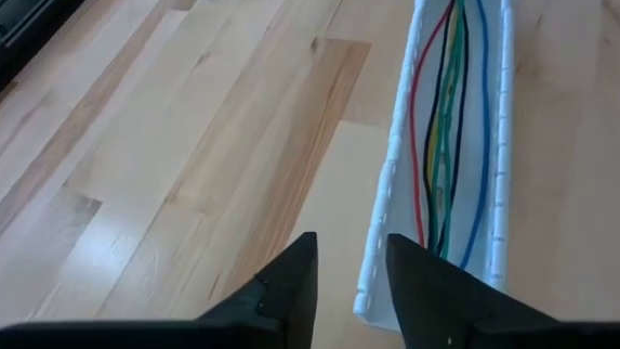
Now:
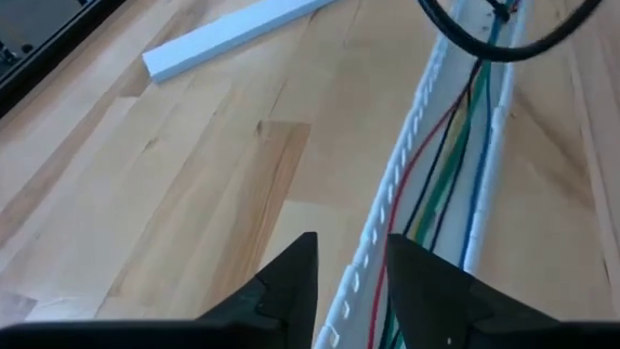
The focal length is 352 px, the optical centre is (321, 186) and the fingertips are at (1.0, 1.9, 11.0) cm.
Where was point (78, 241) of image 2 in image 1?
[135, 151]
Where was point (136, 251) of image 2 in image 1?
[191, 163]
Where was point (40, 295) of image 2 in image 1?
[104, 198]
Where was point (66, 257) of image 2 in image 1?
[125, 165]
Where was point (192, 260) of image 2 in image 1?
[245, 174]
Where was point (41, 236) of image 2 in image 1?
[101, 146]
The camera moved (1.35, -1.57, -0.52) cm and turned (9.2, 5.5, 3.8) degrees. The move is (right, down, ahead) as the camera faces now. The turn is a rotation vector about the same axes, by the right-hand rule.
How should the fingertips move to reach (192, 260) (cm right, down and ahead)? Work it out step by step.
Same point in image 1: (245, 174)
Lens distortion: small
Without the rotation = (245, 174) rotated by (-9.2, -5.5, -3.8) degrees = (209, 238)
Shift in y = 238 − 260 = -22 px
Pixels from centre = 238 − 186 = 52 px
Depth = (focal length × move down − pixels from centre × move ahead) / shift = (352 × (-1.57) − 52 × (-0.52)) / (-22) = (-552.64 − (-27.04)) / (-22) = -525.6 / (-22) = 23.9 cm
Right of the camera = (x − centre x) × depth / focal length = (192 − 321) × 23.9 / 352 = -8.8 cm
Down from the camera = (y − centre y) × depth / focal length = (260 − 186) × 23.9 / 352 = 5.0 cm
Offset = (right, down, depth) − fingertips = (-8.8, 5.0, 23.9) − (1.0, 1.9, 11.0) = (-9.8, 3.1, 12.9) cm
Would closing now pinch that exact spot? no
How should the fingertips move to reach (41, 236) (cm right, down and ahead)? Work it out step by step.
Same point in image 1: (101, 146)
Lens distortion: small, but the point shifts too little to triangulate reliably
Depth by eye ≈ 26.0 cm
Right of the camera ≈ -21.0 cm
Down from the camera ≈ 3.8 cm
Offset = (right, down, depth) − fingertips = (-21.0, 3.8, 26.0) − (1.0, 1.9, 11.0) = (-22.0, 1.9, 15.0) cm
Would closing now pinch that exact spot? no
